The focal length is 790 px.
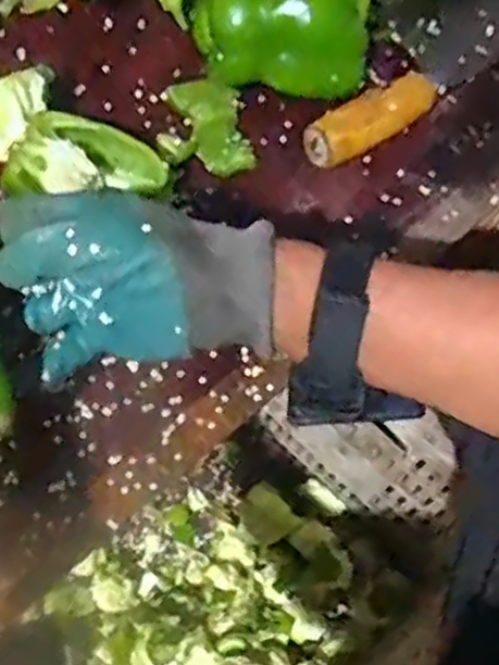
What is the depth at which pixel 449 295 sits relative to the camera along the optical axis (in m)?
0.358

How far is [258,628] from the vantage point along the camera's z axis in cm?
71.0

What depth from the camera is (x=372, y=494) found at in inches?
27.58

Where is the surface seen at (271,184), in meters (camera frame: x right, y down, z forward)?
(0.012, -0.091, 0.534)

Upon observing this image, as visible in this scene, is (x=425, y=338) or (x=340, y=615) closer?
(x=425, y=338)

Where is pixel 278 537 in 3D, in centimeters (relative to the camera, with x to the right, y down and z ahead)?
(2.9, 19.9, 75.5)

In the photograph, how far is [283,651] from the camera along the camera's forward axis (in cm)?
68.9

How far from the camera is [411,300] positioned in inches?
14.09

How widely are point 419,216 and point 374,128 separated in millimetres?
63

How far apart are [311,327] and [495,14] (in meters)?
0.332

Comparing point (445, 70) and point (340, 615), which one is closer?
point (445, 70)

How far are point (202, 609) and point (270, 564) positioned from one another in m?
0.082

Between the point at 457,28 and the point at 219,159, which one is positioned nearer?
the point at 219,159

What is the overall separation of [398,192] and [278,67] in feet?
0.354

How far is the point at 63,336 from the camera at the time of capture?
41.4 cm

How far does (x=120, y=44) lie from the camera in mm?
565

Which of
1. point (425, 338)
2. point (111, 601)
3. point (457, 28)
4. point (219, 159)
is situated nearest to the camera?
point (425, 338)

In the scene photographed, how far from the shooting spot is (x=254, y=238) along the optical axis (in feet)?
1.198

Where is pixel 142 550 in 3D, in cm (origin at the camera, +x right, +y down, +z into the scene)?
(-10.3, 21.2, 74.3)

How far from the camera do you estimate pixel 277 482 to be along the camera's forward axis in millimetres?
792

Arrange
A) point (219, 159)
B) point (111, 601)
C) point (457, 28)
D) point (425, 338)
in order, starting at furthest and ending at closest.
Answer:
point (111, 601), point (457, 28), point (219, 159), point (425, 338)

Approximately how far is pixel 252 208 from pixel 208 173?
0.119 ft

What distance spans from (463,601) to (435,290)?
0.172m
